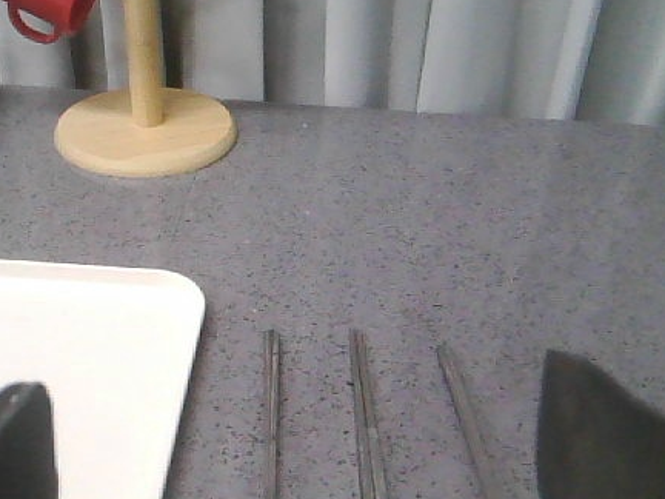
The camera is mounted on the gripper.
Input: left shift needed to align gripper with the fork near (270, 488)? (Y/N)
Output: Y
Input: Determine the left-right offset of the chopsticks near (371, 473) from the fingertips. In mm, please. Reply in plain English.
Output: Taken left-right from the claw, the chopsticks near (371, 473) is located 35mm to the right.
Input: how far should the hand go to the side and up or down to be in front of the spoon near (485, 479)
In mm, please. Reply in plain English.
Output: In the wrist camera view, aligning the jaws with the spoon near (485, 479) takes a move of 89mm to the right and 168mm down.
Input: Measured only along the gripper's pointing direction, how far away from the fingertips is the fork near (270, 488) (mm)? Reply in plain English.
Output: Only counting the approach direction, the fork near (270, 488) is forward of the fingertip plane by 188mm.
Input: how much do we shift the wrist sideways to center the fingers on the tray near (0, 333)
In mm, please. Reply in plain English.
Output: For the fingers to line up with the tray near (0, 333), the hand should shift 166mm to the left.
